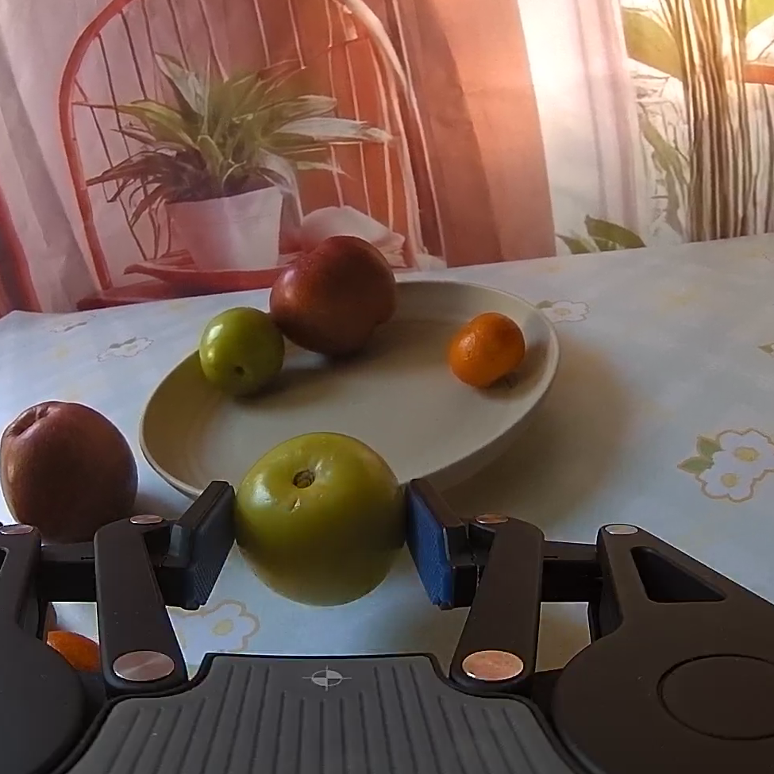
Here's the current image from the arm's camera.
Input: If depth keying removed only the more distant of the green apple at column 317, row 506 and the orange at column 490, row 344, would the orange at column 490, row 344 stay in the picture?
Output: no
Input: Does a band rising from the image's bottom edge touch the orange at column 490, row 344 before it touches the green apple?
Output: no
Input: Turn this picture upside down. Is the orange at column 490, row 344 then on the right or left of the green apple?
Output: left
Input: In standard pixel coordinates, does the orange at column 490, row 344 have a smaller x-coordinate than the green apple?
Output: no
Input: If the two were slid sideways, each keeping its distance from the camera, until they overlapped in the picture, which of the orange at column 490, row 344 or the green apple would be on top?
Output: the green apple
